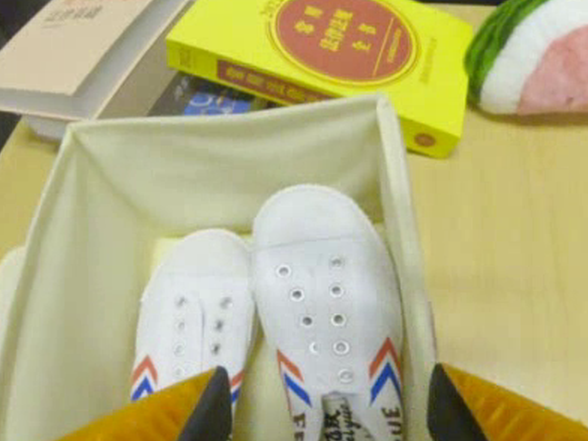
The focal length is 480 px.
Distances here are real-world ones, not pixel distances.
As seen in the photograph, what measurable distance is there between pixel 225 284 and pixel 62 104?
0.188m

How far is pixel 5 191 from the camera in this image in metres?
0.354

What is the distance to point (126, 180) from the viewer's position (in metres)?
0.251

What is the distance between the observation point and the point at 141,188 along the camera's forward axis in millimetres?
255

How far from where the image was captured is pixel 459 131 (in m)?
0.288

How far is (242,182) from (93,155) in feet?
0.265

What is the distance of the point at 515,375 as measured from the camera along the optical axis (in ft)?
0.705

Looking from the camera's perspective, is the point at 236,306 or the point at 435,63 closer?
the point at 236,306

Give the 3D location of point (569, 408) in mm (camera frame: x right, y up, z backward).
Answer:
(133, -114, -197)

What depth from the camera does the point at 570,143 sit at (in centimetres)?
28.9

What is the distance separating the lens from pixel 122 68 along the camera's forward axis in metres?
0.320

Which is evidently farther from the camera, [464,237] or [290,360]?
[464,237]

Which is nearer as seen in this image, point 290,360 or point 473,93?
point 290,360

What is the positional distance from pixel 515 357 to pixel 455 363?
0.032 metres

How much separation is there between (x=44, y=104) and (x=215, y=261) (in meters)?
0.190

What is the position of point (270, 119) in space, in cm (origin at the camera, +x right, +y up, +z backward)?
(-1.1, 5.1, -21.2)

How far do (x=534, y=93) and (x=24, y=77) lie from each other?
1.195 ft

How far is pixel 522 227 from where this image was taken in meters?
0.262

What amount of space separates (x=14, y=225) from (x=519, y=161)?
0.370 m

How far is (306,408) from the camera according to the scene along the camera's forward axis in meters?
0.187

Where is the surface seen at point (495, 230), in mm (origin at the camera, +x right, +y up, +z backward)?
(116, -9, -264)
